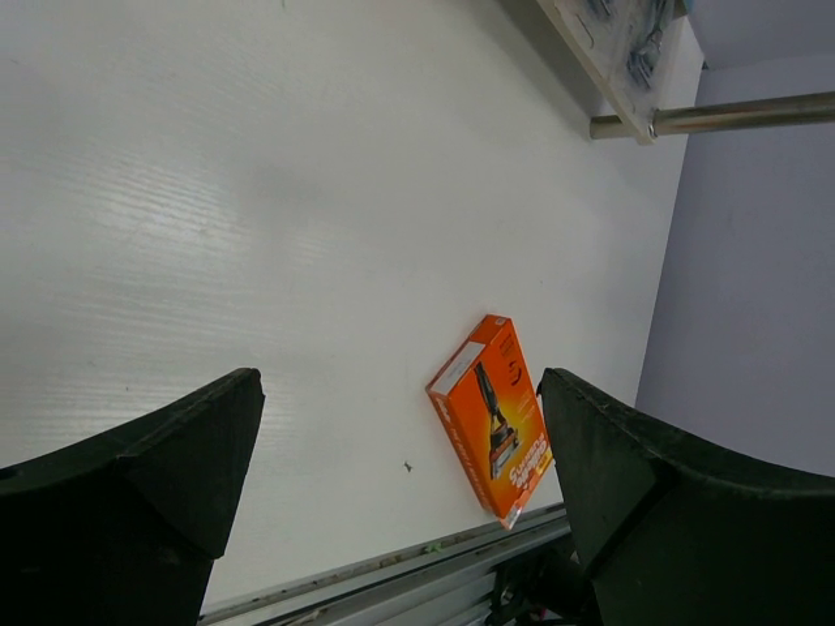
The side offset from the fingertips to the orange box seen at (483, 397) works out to 0.058 metres right.
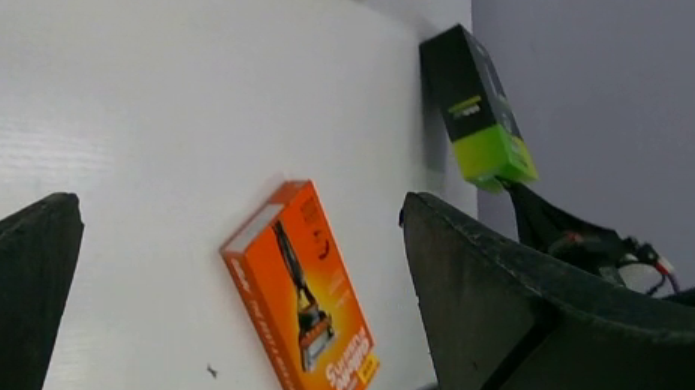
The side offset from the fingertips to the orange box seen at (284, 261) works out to 0.021 metres right.
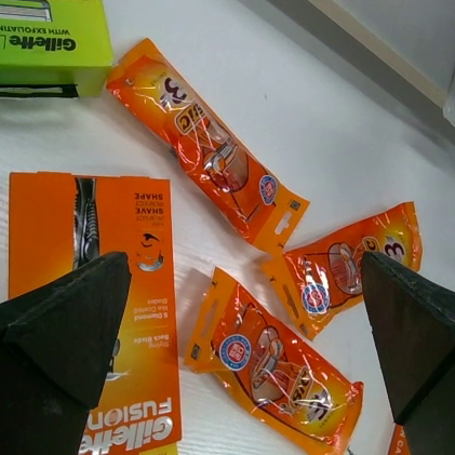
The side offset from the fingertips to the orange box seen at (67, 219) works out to 0.112 metres left.
